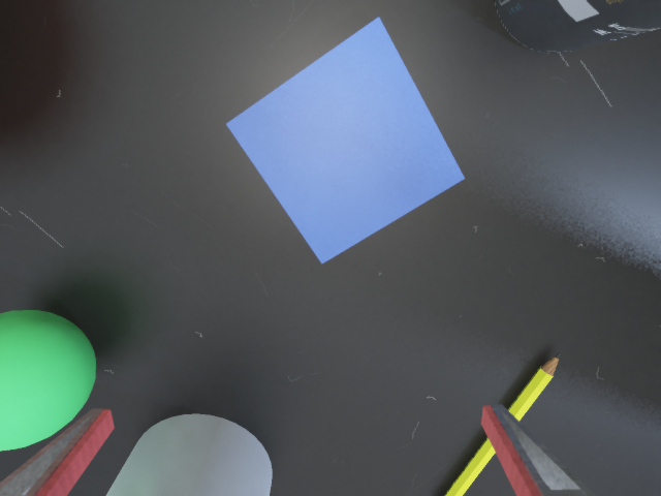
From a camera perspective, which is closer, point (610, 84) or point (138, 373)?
point (610, 84)

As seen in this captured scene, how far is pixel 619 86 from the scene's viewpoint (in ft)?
0.543

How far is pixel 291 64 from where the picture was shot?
16.3 centimetres

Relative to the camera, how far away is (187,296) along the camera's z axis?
195mm

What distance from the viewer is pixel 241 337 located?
0.202 m

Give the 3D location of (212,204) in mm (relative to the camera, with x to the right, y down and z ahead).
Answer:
(-52, -19, 181)

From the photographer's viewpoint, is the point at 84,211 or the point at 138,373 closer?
the point at 84,211

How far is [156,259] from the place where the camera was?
0.621ft

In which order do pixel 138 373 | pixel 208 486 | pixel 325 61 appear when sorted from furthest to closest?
pixel 138 373
pixel 208 486
pixel 325 61

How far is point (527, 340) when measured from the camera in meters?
0.203

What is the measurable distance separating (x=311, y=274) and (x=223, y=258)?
0.135 ft

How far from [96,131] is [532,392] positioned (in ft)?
0.770

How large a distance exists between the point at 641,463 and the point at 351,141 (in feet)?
0.786

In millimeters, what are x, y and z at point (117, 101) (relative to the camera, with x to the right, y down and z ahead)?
(-87, -60, 168)

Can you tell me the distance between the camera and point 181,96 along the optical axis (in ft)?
0.548

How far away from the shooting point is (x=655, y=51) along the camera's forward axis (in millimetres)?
161

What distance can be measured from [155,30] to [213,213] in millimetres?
75
